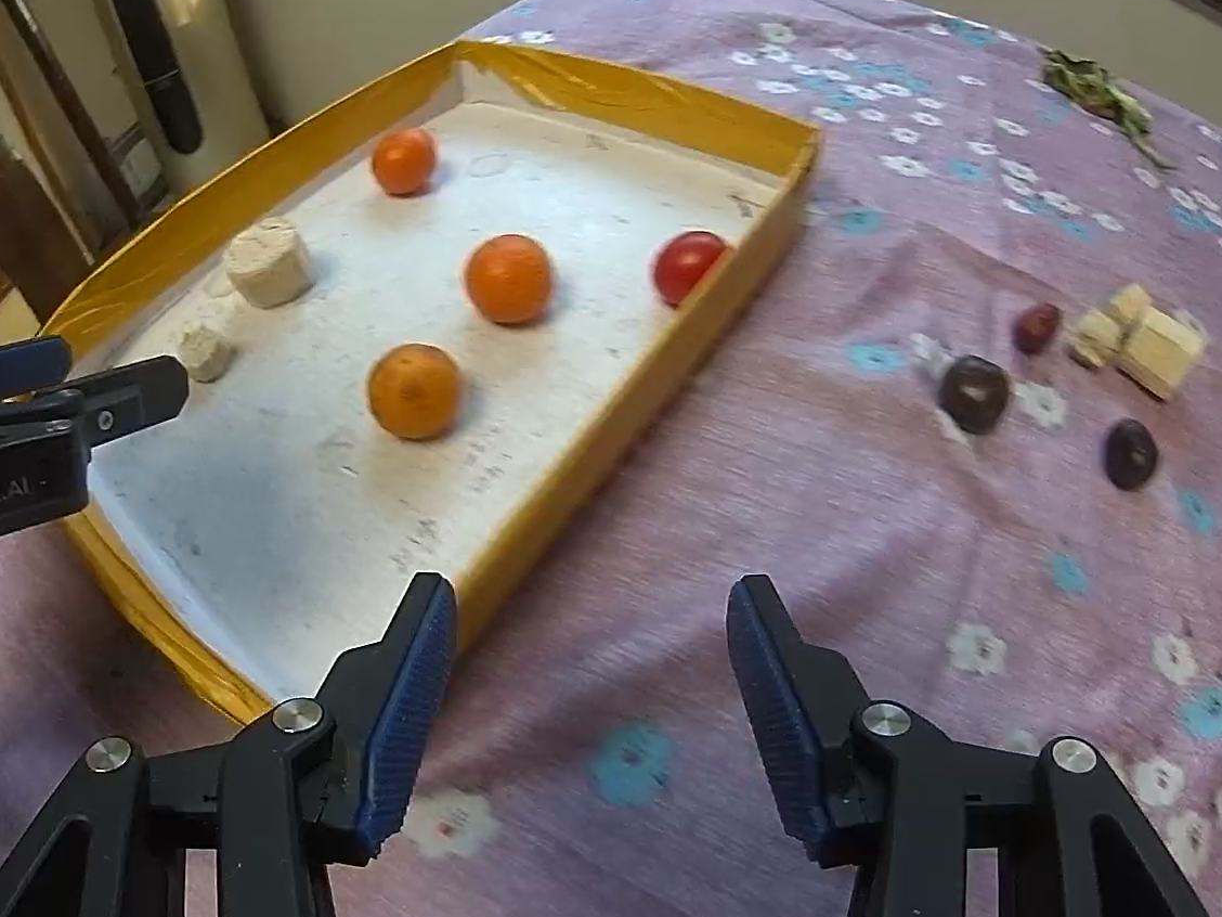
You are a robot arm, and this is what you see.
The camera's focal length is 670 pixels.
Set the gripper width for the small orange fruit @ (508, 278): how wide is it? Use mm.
~33 mm
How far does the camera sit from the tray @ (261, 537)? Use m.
~0.202 m
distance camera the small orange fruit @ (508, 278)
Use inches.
~9.4 in
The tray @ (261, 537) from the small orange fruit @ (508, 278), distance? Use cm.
~12.6 cm
